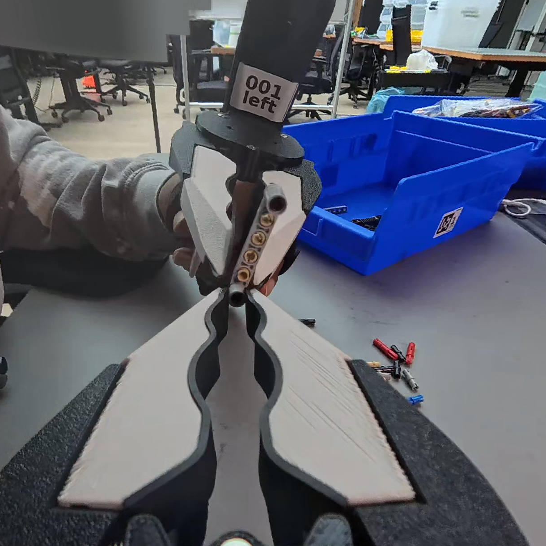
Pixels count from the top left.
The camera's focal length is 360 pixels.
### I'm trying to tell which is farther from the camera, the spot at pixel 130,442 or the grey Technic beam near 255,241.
the grey Technic beam near 255,241

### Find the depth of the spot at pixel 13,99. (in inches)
about 120.6 inches

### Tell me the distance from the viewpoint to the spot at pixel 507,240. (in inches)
about 19.3 inches

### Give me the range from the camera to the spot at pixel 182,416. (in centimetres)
about 7.4 centimetres

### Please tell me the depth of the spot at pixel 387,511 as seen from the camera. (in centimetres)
about 5.8 centimetres

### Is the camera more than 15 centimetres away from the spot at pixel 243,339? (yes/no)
yes

